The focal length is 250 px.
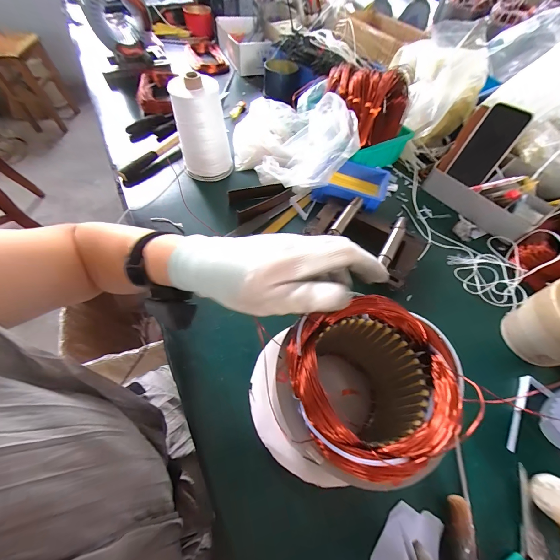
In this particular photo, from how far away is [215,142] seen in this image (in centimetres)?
50.3

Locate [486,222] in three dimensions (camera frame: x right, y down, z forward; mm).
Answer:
(427, -119, 527)

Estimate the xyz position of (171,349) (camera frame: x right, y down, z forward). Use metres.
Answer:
(-0.158, 0.101, 0.372)

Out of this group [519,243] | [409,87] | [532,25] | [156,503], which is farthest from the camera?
[532,25]

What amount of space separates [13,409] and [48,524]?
8.1cm

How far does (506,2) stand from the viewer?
2.800ft

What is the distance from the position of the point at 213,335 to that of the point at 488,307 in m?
0.469

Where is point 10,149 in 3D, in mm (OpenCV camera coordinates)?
(-1945, -940, 1841)

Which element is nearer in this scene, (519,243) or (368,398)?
(368,398)

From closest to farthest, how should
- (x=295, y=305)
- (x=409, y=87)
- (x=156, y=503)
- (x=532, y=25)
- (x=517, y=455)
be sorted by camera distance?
(x=295, y=305)
(x=156, y=503)
(x=517, y=455)
(x=409, y=87)
(x=532, y=25)

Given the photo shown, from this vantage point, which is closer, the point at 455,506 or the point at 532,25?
the point at 455,506

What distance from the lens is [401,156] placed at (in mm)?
636

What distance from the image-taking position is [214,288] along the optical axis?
21.5 cm

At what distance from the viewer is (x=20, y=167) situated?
5.144ft

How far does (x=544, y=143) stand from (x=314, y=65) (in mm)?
520

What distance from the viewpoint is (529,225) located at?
47.4 cm

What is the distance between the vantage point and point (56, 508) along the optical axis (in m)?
0.178

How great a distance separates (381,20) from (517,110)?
0.579m

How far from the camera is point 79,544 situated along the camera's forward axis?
0.617 ft

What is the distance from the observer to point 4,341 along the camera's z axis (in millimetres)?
200

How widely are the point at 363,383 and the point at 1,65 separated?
2.961 meters

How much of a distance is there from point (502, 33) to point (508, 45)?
42mm

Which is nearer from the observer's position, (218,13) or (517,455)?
(517,455)
